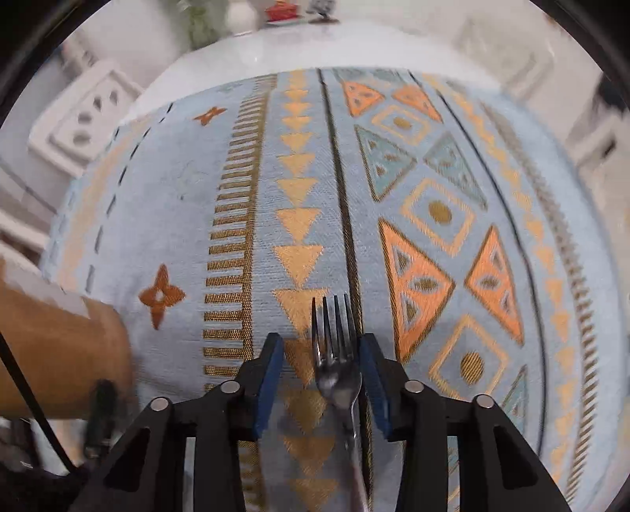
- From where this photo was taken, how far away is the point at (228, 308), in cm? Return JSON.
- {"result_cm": 13.5}
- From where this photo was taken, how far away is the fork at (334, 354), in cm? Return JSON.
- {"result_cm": 11.9}
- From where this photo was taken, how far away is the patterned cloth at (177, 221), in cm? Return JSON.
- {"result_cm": 16.0}
